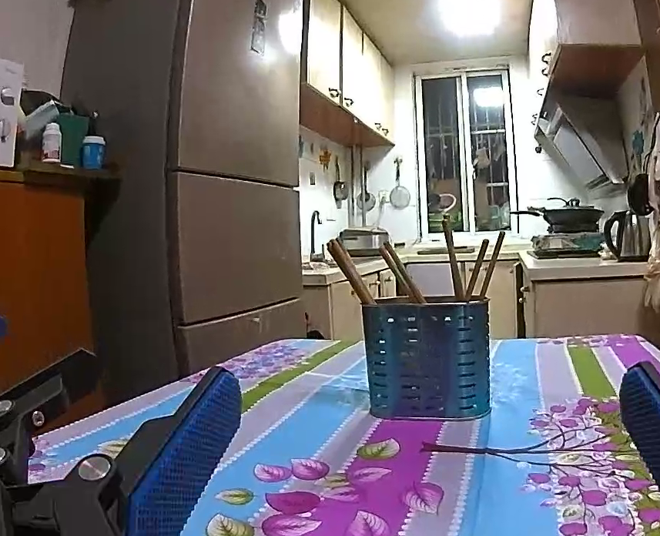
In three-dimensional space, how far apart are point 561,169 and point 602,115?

118.1 centimetres.

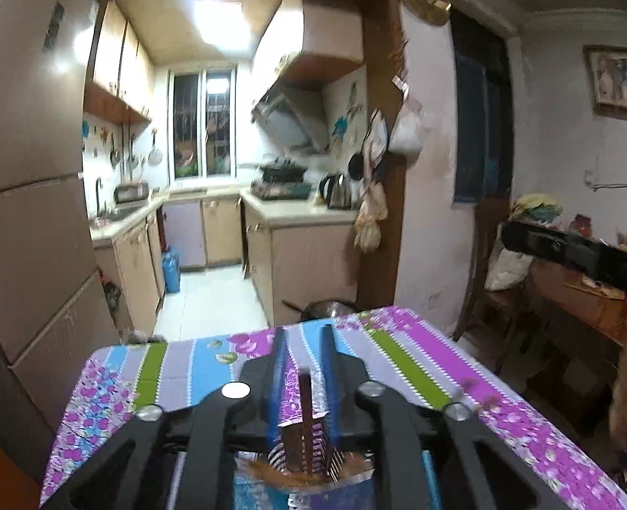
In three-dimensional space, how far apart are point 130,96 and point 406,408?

242.8 centimetres.

